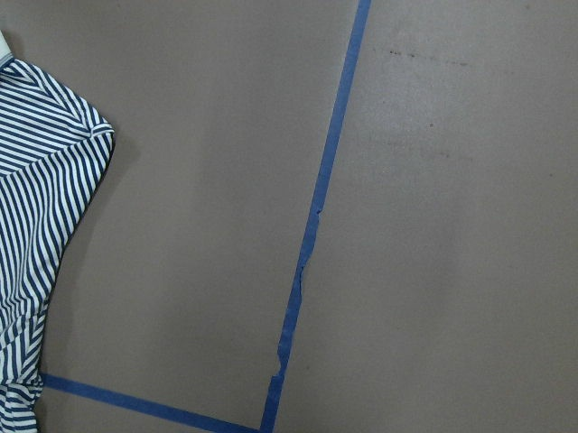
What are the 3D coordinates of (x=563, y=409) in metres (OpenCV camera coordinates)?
(0.198, 0.142, 0.302)

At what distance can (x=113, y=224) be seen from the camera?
0.347 meters

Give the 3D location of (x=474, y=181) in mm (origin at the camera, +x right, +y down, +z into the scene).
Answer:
(146, -27, 332)

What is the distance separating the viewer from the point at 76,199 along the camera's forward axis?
341mm

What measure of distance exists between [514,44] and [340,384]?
31.0cm

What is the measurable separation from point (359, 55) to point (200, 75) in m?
0.138

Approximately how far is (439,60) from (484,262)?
0.169 metres

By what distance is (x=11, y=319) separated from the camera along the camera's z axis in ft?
1.094

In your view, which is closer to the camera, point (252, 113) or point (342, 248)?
point (342, 248)

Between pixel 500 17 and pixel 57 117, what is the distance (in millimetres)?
387

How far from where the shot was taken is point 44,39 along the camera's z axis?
0.377 m

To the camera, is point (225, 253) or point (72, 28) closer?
point (225, 253)

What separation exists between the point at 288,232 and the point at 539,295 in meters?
0.197

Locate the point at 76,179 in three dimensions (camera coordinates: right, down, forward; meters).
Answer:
(-0.176, -0.030, 0.343)

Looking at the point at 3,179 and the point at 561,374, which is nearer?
the point at 561,374

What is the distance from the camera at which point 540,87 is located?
1.116ft

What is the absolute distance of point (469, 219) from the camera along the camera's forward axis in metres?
0.327

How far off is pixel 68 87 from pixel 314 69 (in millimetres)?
215

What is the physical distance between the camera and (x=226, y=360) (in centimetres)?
32.2

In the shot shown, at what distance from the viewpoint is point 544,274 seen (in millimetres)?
317

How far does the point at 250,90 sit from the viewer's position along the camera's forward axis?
35.6 centimetres
